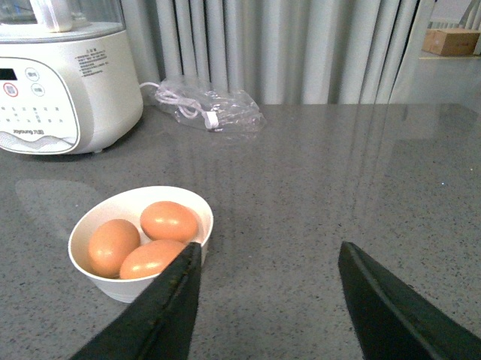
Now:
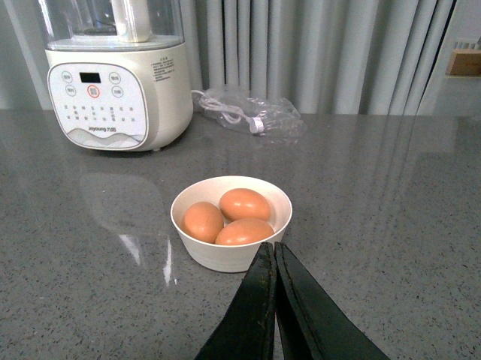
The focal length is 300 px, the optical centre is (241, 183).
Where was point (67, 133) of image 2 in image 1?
out of view
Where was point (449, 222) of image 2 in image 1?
[402, 231]
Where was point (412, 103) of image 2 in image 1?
[384, 92]
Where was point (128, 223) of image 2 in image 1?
[41, 243]
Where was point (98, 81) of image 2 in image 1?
[14, 78]
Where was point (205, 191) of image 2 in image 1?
[123, 206]
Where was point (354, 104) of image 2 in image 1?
[322, 94]
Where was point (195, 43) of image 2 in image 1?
[146, 31]
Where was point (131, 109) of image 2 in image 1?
[56, 109]
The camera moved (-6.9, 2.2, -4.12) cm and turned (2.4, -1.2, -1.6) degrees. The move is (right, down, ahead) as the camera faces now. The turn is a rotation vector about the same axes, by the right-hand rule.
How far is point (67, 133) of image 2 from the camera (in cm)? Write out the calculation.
Match in image 1: out of view, so can't triangulate
Estimated depth ≈ 47.0 cm
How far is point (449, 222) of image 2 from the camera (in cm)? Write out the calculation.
Match in image 1: (402, 231)
Lens distortion: small
With the camera's turn undone = (402, 231) rotated by (-2.4, 1.2, 1.6) degrees = (410, 249)
Parallax in x = 410 − 449 = -39 px
Pixels from centre = 410 − 241 = 169 px
Depth = (focal length × move right − pixels from centre × move ahead) ÷ parallax = (300 × (-6.9) − 169 × (-4.12)) ÷ (-39) = (-2070 − (-696.28)) ÷ (-39) = -1373.72 ÷ (-39) = 35.2 cm
